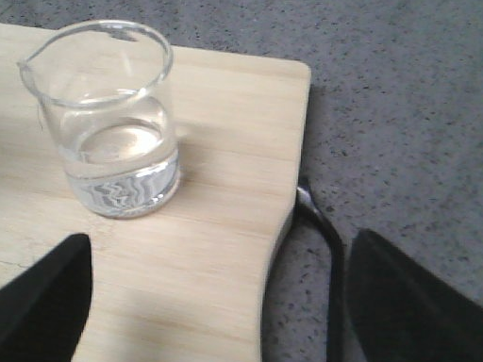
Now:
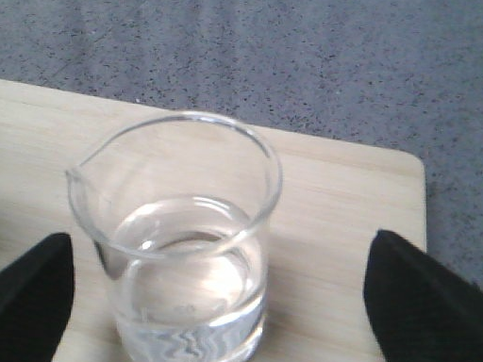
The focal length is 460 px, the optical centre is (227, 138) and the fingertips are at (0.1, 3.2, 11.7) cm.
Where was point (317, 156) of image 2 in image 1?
[228, 67]
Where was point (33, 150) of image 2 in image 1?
out of view
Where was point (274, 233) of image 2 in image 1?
[191, 123]
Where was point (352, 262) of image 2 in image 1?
[249, 138]
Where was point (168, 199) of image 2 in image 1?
[99, 92]
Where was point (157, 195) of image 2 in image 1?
[90, 89]
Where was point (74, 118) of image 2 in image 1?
[22, 46]
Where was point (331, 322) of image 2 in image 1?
[229, 175]
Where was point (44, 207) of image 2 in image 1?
[4, 115]
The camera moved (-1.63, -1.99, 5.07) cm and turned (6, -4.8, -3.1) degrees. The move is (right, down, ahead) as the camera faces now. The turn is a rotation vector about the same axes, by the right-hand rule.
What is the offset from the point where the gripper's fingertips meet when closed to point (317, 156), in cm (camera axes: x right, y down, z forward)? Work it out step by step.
In image 1: (228, 67)
Lens distortion: small
Corrected for the turn = (228, 67) rotated by (-6, 4.8, 3.1) degrees = (269, 117)
Disparity in x = 269 − 317 = -48 px
Pixels from centre = 269 − 227 = 42 px
Depth = (focal length × move right − pixels from centre × move ahead) ÷ disparity = (460 × (-1.63) − 42 × 5.07) ÷ (-48) = (-749.8 − 212.94) ÷ (-48) = -962.74 ÷ (-48) = 20.1 cm
Right of the camera = (x − centre x) × depth ÷ focal length = (317 − 227) × 20.1 ÷ 460 = 3.9 cm
Down from the camera = (y − centre y) × depth ÷ focal length = (156 − 138) × 20.1 ÷ 460 = 0.8 cm
From the fingertips = (right, down, depth) − fingertips = (3.9, 0.8, 20.1) − (0.1, 3.2, 11.7) = (3.8, -2.4, 8.4) cm
If I closed now, would that point be between the fingertips? no
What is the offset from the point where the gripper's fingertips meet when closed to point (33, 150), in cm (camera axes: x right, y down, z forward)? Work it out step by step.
In image 1: out of view, so can't triangulate
Depth by eye ≈ 21.0 cm
Right of the camera = (x − centre x) × depth ÷ focal length = (33 − 227) × 21.0 ÷ 460 = -8.9 cm
Down from the camera = (y − centre y) × depth ÷ focal length = (150 − 138) × 21.0 ÷ 460 = 0.5 cm
From the fingertips = (right, down, depth) − fingertips = (-8.9, 0.5, 21.0) − (0.1, 3.2, 11.7) = (-9.0, -2.7, 9.3) cm
If I closed now, would that point be between the fingertips? no
